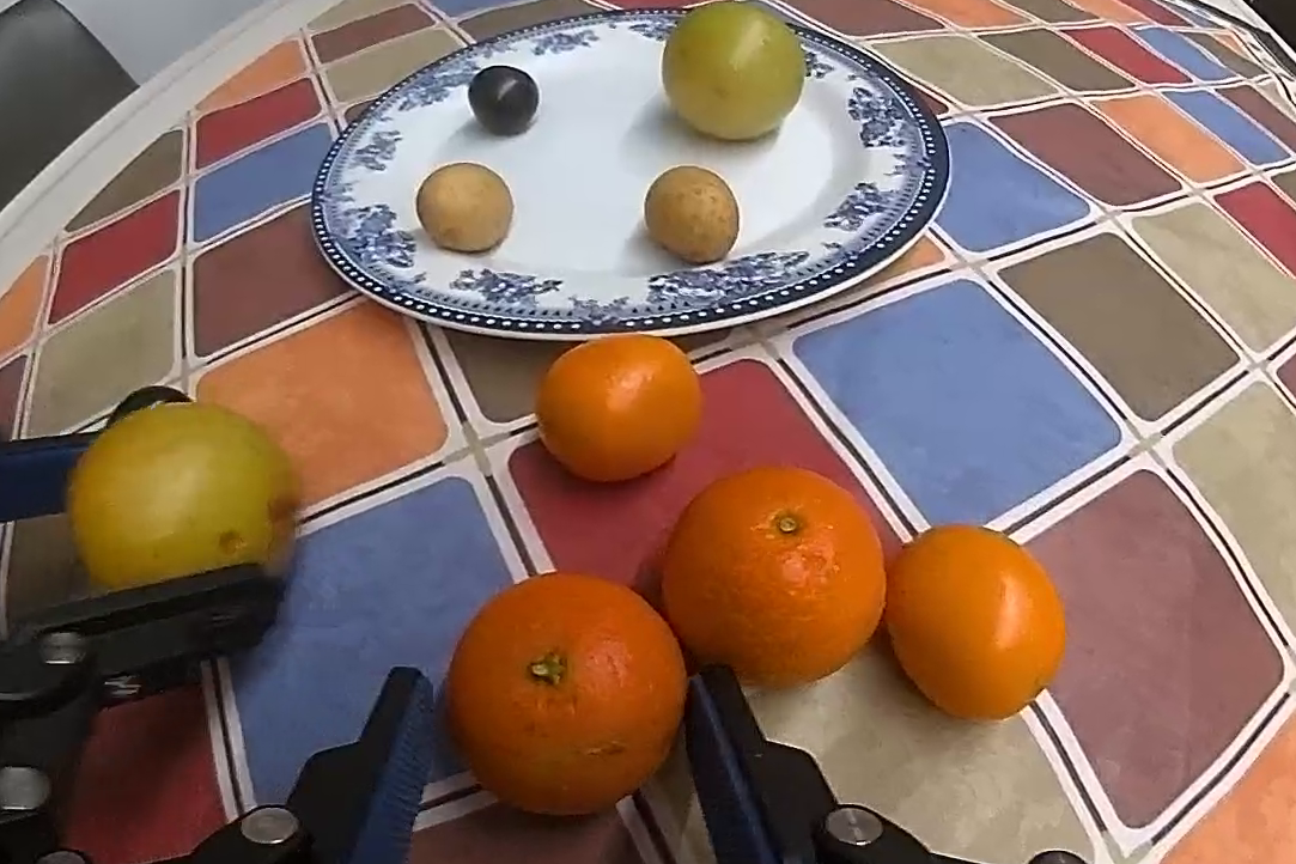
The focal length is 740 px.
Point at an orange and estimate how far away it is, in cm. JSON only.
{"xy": [567, 689], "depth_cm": 10.7}
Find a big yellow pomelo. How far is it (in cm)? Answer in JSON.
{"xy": [178, 494], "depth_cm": 12.5}
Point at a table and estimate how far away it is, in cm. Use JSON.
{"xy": [1147, 333], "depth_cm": 16.2}
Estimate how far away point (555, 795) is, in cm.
10.9
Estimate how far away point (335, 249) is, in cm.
20.9
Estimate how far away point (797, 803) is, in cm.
8.2
